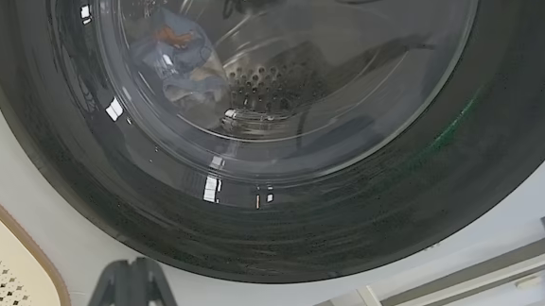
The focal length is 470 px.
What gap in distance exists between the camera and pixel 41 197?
0.437 metres

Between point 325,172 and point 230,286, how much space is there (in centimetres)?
16.9

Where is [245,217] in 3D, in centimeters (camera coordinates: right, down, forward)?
(-2.4, 6.0, 42.9)

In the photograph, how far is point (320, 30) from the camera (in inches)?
16.08

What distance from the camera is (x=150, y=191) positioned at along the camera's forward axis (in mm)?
407

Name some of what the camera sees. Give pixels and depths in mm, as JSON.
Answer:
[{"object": "door", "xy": [534, 97], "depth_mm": 388}]

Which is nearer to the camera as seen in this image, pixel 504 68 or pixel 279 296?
pixel 504 68

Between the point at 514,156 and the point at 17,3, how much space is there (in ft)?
1.296

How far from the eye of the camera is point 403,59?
1.328 ft

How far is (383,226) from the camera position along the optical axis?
429 mm

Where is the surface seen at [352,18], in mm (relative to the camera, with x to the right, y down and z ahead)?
(60, -105, 400)

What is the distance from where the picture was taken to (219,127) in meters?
0.449

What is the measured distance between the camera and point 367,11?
39.5cm

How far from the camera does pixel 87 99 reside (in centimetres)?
37.4

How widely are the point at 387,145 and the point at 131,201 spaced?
0.727 ft

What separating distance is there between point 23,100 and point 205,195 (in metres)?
0.185

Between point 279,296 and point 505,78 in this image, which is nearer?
point 505,78
